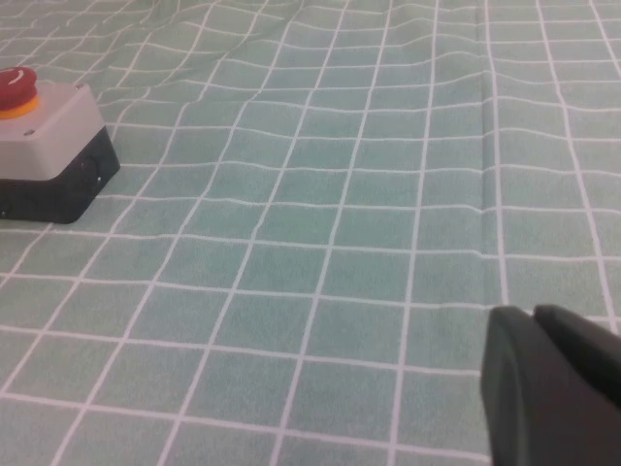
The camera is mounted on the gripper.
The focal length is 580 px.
depth at the spot at pixel [110, 448]	0.258m
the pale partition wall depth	Not in view
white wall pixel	Not in frame
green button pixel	Not in frame
